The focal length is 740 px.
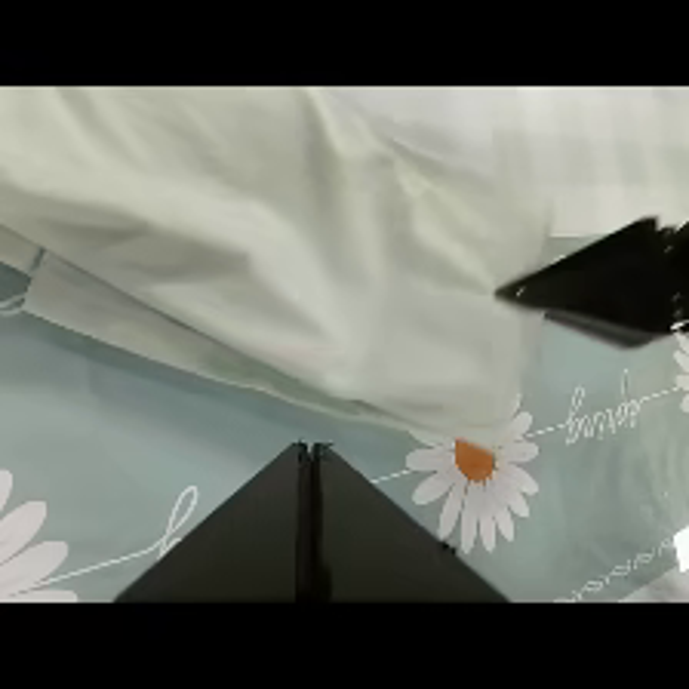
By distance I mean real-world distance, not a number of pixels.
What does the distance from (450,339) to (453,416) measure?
4.7 cm

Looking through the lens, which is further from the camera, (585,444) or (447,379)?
(585,444)

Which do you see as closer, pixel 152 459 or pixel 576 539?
pixel 152 459

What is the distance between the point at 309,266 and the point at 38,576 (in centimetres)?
20.0

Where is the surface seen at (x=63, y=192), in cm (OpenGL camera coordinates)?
(-11.1, 7.1, -31.8)

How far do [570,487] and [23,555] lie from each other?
1.181 ft

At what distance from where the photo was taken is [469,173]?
1.592ft

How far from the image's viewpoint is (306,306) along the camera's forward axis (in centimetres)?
38.8

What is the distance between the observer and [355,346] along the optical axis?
1.333ft

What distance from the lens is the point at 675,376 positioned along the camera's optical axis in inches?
23.88

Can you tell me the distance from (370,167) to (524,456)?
21.1cm

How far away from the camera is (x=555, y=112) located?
55.2 centimetres

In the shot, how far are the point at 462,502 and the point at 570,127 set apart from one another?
0.306m

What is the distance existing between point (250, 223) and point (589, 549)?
327 mm

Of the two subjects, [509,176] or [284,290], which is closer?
[284,290]

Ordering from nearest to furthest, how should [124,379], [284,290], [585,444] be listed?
[124,379], [284,290], [585,444]

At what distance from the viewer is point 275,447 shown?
0.370 meters

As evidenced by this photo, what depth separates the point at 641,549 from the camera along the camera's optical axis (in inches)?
21.53

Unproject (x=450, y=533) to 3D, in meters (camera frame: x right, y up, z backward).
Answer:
(0.076, -0.104, -0.434)

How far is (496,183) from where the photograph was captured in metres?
0.502

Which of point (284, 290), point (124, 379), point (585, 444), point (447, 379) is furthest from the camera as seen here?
point (585, 444)

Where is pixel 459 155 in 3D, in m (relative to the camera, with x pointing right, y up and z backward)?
(0.090, 0.131, -0.482)

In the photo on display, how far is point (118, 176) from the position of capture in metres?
0.337
